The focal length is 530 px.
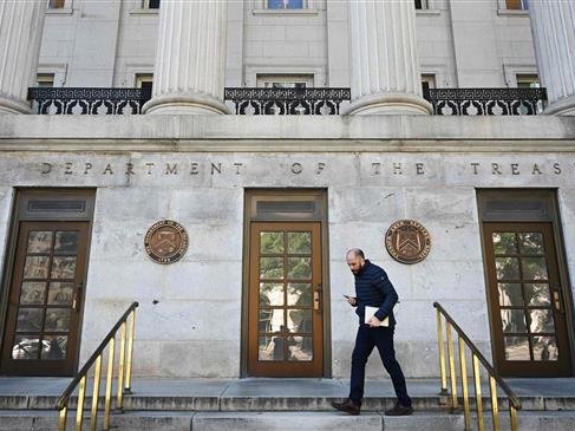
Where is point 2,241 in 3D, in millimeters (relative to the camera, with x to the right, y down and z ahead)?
(-4789, 437, 8879)

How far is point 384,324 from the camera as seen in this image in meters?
5.87

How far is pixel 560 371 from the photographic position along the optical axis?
8728 mm

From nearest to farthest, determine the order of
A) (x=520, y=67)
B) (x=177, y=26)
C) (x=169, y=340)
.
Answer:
(x=169, y=340) → (x=177, y=26) → (x=520, y=67)

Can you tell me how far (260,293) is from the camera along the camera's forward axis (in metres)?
8.87

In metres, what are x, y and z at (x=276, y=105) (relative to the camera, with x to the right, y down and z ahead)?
(-0.21, -2.13, 10.32)

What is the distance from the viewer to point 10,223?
904 centimetres

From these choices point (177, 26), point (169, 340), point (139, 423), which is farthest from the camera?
point (177, 26)

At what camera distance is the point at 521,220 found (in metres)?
9.23

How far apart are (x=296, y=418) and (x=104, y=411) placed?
223 cm

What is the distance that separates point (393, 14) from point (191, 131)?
4.47 metres

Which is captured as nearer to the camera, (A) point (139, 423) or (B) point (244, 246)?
(A) point (139, 423)

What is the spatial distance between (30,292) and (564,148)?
31.2 feet

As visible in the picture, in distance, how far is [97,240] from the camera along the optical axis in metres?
8.89

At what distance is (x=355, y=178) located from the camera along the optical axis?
915cm

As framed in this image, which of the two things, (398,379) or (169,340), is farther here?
(169,340)

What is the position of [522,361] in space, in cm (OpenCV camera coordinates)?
(385, 240, 877)

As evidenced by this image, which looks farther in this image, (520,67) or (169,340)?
(520,67)

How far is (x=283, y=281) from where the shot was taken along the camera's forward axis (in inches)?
351

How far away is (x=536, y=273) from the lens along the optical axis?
9.10 metres

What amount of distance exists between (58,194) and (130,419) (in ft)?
15.9

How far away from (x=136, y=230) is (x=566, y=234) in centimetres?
724

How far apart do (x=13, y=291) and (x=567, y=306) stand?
9.25 m
